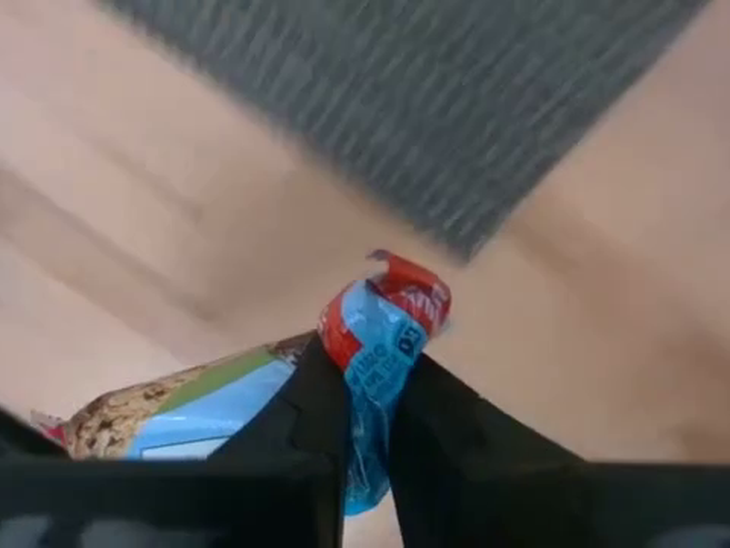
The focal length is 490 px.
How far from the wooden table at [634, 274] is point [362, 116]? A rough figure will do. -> Approximately 9 centimeters.
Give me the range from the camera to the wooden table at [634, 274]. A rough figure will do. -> Approximately 16 centimeters.
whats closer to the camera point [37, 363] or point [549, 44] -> Point [549, 44].
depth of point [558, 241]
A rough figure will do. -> Approximately 15 centimeters.
